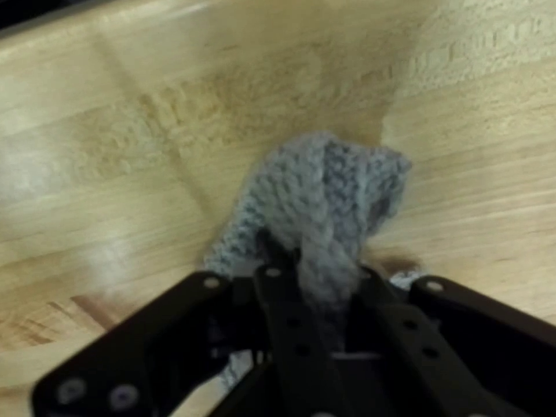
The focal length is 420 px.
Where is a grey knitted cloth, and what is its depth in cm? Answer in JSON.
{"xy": [299, 186], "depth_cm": 13.3}
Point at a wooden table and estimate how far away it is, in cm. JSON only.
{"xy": [38, 202], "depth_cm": 16.2}
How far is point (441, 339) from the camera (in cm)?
9.1
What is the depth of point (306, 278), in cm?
12.3
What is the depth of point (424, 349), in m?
0.088
